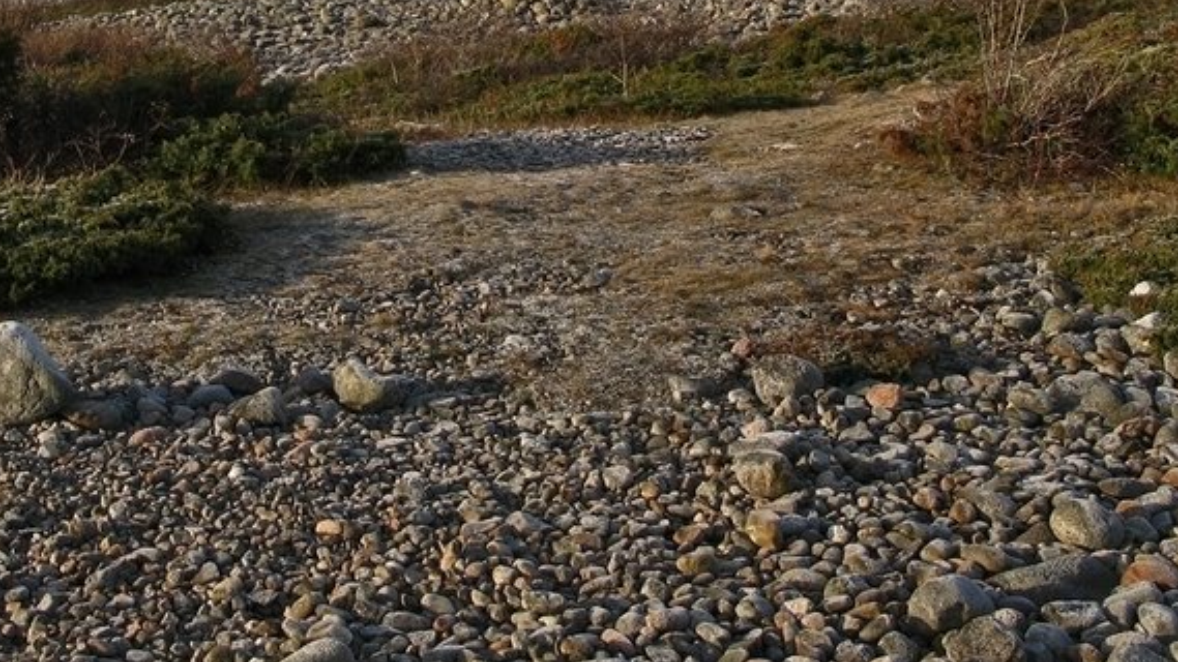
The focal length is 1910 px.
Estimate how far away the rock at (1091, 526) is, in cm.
560.2
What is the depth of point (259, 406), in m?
6.676
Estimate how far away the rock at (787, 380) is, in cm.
676.2
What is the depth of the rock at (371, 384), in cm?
680.5
